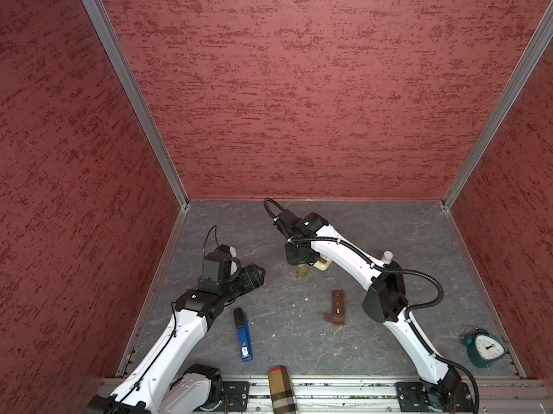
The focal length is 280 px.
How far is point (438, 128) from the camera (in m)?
0.99
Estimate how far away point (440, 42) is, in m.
0.78
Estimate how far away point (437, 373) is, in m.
0.65
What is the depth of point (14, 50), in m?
0.54
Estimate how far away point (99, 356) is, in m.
0.77
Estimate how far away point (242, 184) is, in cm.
120.9
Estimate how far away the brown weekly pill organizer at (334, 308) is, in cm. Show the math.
Real size: about 11.4 cm
Edge pixels: (334, 290), (334, 325)
Size in pixels = 325 - 290 = 35 px
Depth = focal length * real size / size in pixels = 280 * 11.4 / 35 = 91.2 cm
